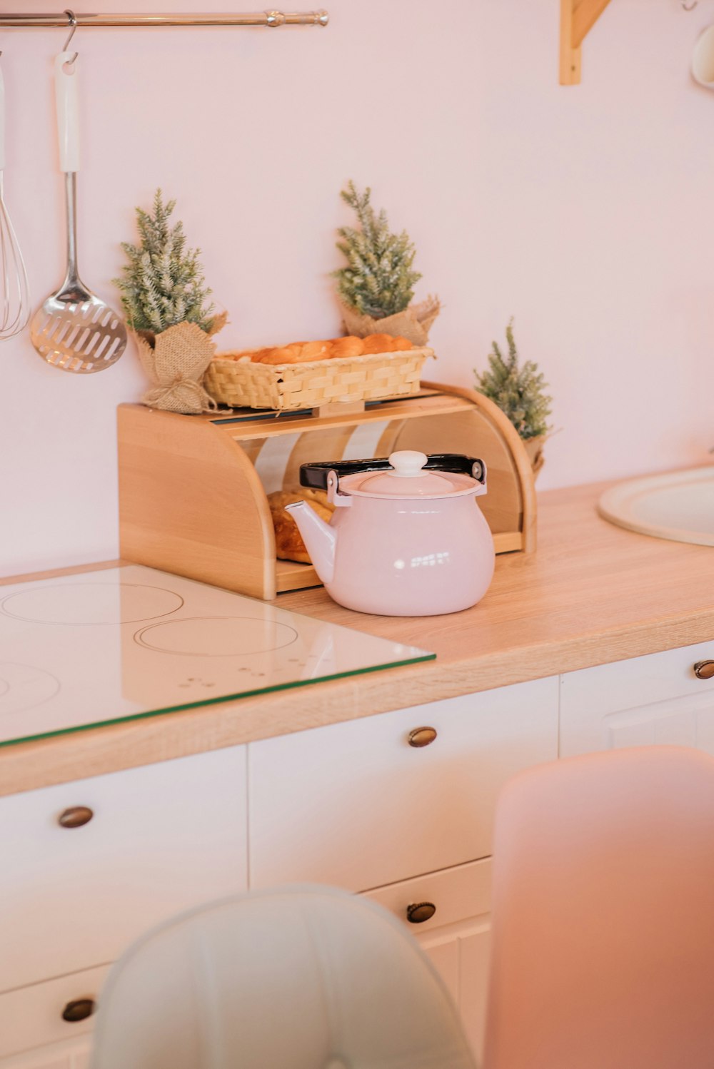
Is the pink enamel teapot's width under 50 cm?
Answer: Yes
Between the wooden bread box located at column 265, row 457 and the wicker basket located at column 314, row 381, what's the distance in cm?
Answer: 20 cm
what's the real distance the kitchen cabinet front located at column 393, row 788 to the teapot lid located at column 408, row 479
(Unit: cm)
Answer: 35 cm
Tell me how long the wicker basket is, end to end. (Unit: cm)
Answer: 25 cm
please estimate depth for the wooden bread box located at column 265, row 457
(Unit: cm)
Answer: 237 cm
